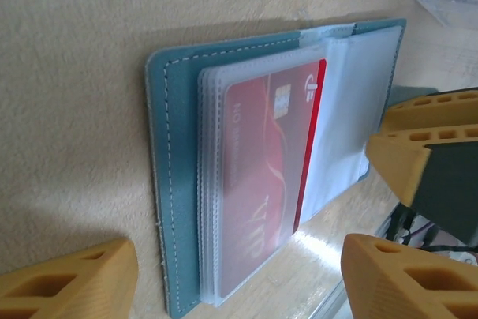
**Do you know how far the fingertips are from the red credit card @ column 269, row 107? A rough figure will do.**
Something like 45 mm.

